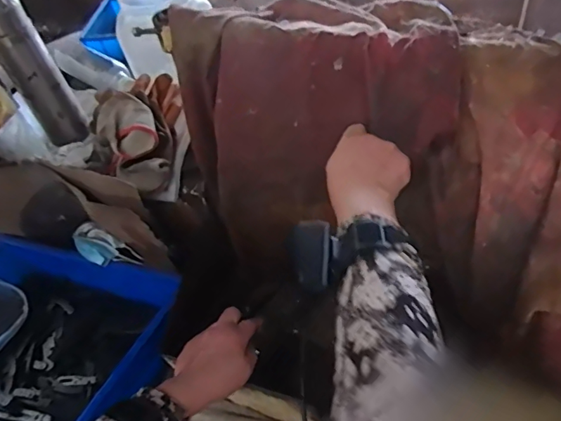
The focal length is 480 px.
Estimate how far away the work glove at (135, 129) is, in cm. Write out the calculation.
Edges: (144, 74), (144, 195)
Real size ≈ 18.4 cm
Size in the image = 195 - 74 = 121 px
Depth = focal length × real size / size in the image = 480 × 18.4 / 121 = 73.0 cm
